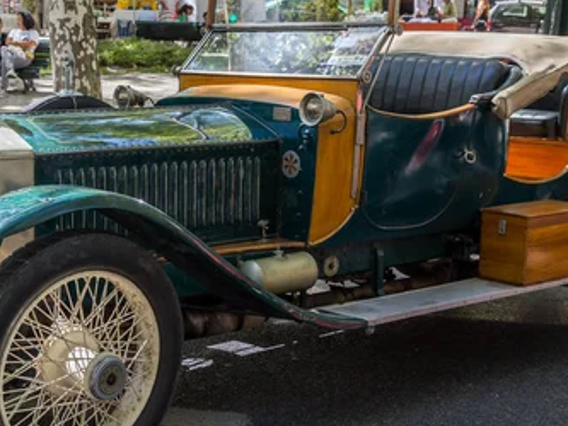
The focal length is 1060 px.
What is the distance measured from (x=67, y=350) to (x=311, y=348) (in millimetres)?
2016

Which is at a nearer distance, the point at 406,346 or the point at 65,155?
the point at 65,155

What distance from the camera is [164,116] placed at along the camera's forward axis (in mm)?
4599

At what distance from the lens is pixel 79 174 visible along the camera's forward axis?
4.08 meters

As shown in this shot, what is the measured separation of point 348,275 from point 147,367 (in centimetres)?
160

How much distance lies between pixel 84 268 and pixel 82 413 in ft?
1.67

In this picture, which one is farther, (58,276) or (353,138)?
(353,138)

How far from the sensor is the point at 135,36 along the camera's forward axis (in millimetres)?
23466

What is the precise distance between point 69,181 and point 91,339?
0.72m

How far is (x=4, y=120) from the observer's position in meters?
4.23

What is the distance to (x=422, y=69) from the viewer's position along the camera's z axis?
569 centimetres

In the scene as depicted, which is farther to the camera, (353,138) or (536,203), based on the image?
(536,203)

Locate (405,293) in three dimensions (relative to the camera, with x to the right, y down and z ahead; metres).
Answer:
(0.56, 0.38, 4.95)

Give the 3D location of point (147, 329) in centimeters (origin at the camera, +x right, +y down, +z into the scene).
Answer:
(-48, 41, 371)

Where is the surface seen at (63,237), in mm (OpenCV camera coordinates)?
(-732, 82, 3477)

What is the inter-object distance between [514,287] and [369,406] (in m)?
1.06

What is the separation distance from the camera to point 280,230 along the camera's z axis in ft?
15.7

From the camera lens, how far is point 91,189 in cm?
356

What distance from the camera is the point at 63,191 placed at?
3542 millimetres

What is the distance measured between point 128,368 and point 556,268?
247cm

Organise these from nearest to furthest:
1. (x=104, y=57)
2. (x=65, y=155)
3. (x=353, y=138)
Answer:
(x=65, y=155) → (x=353, y=138) → (x=104, y=57)

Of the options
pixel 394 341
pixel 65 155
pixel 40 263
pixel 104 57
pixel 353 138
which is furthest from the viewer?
pixel 104 57

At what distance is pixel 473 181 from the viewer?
17.4ft
